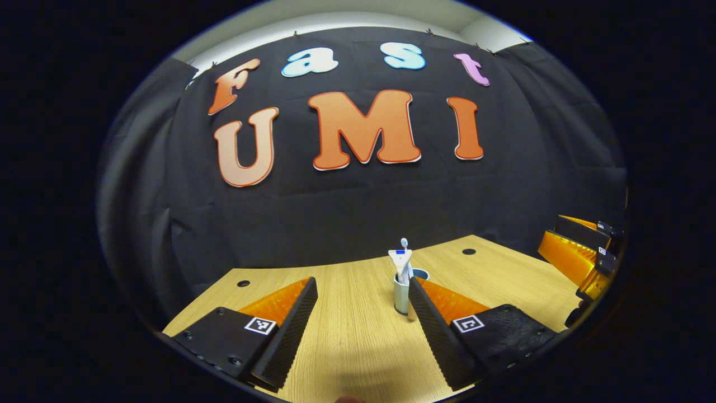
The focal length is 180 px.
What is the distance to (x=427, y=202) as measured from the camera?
1.563 feet

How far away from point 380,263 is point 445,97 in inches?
24.90

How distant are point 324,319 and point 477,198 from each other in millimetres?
585

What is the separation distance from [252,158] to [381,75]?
1.515 feet

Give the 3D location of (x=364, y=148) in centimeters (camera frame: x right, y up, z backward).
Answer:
(1.6, 16.4, -43.2)

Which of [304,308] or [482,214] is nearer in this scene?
[304,308]

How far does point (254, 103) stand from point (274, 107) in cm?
8.0

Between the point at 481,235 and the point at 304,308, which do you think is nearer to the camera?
the point at 304,308

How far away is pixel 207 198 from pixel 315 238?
409 millimetres

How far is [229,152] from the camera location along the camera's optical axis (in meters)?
0.415

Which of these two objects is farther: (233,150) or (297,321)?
(233,150)

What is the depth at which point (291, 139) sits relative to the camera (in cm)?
41.8

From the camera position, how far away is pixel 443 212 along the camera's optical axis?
1.598ft

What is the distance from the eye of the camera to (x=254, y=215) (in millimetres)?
460

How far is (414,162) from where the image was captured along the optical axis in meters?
0.460

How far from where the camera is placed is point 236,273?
488 mm

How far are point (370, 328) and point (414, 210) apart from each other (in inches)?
14.08

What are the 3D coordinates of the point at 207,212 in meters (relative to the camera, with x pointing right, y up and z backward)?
(-0.518, -0.027, -0.454)

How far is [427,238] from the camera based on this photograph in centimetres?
50.5

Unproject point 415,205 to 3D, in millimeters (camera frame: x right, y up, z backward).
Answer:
(158, 1, -476)

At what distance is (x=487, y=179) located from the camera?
0.476 meters
